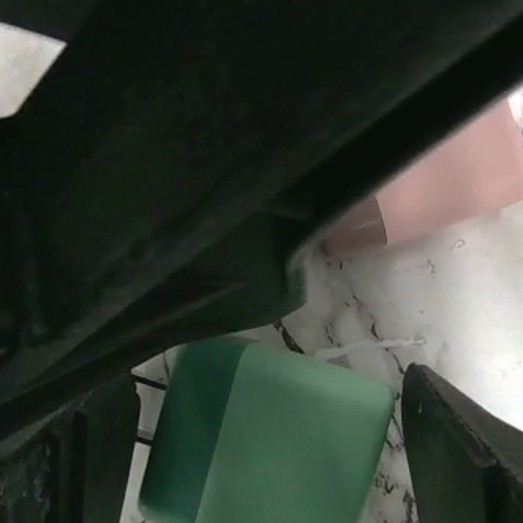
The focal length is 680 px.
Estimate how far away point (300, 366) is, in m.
0.14
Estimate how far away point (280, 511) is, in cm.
13.2
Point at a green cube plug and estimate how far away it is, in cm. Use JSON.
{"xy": [267, 455], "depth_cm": 13.2}
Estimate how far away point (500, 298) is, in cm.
16.0
